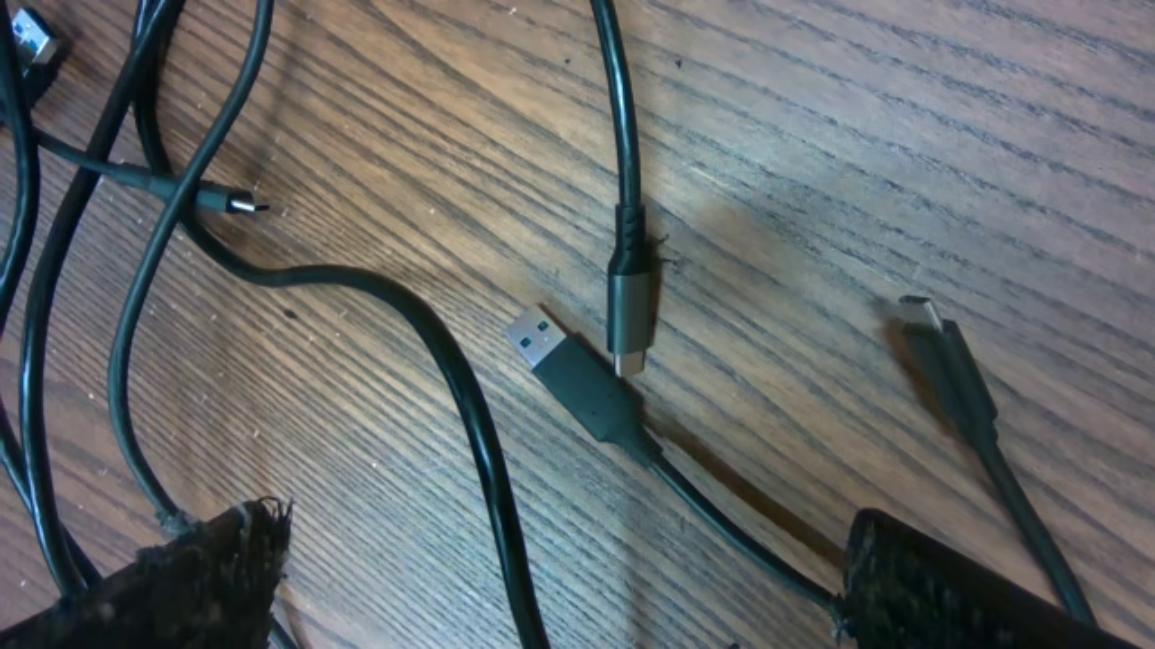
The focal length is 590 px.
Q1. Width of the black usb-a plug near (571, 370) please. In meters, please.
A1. 0.015 meters

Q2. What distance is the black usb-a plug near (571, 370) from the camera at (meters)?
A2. 0.147 meters

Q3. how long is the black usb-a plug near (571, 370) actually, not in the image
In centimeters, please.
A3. 5.0 centimeters

